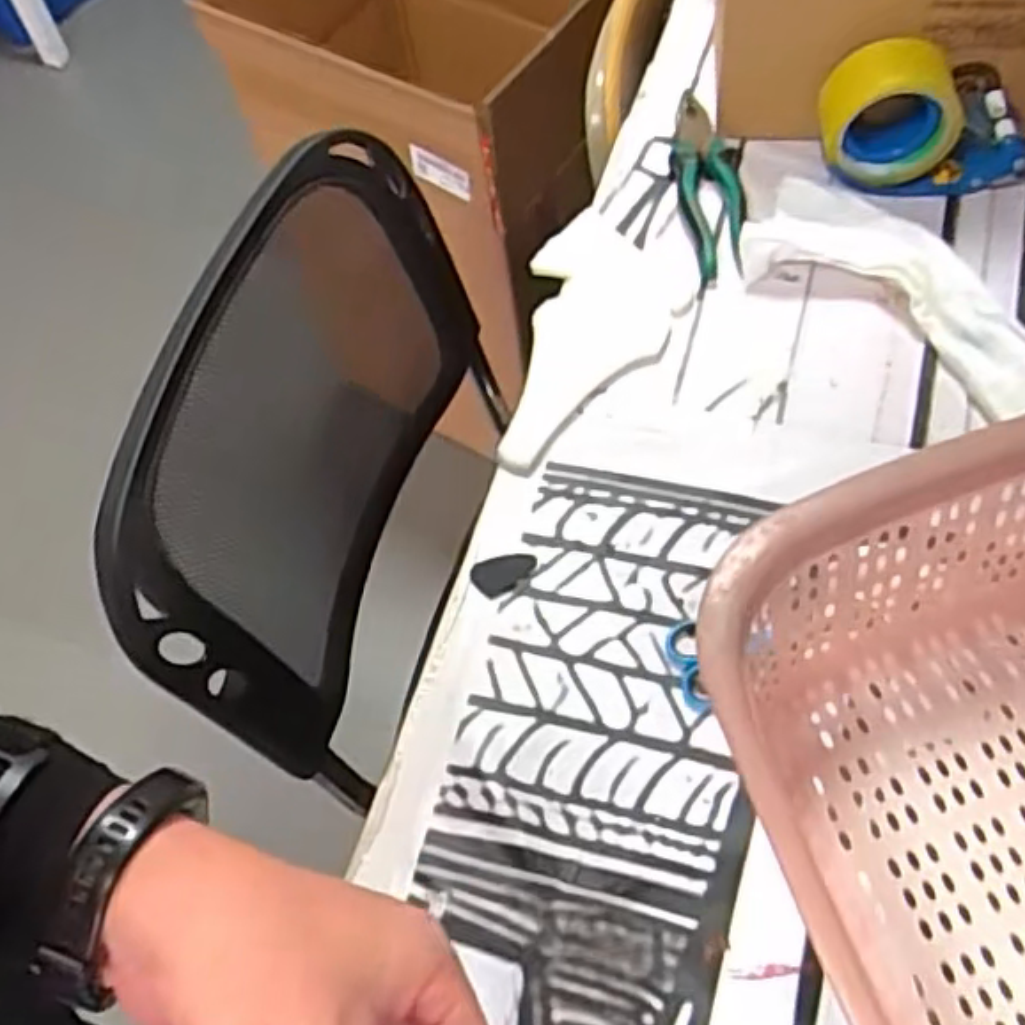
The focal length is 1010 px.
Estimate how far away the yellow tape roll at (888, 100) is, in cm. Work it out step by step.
Edges: (890, 37), (890, 188)
Real span parallel to the image plane ~ 11.6 cm
Span in pixels = 188 - 37 = 151 px
Distance from the camera = focal length * real span / span in pixels = 1010 * 11.6 / 151 = 77.6 cm
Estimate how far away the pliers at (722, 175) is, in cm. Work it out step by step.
Edges: (686, 90), (716, 282)
Real span parallel to the image plane ~ 15.3 cm
Span in pixels = sqrt((716 - 686)**2 + (282 - 90)**2) = 194 px
Distance from the camera = focal length * real span / span in pixels = 1010 * 15.3 / 194 = 79.7 cm
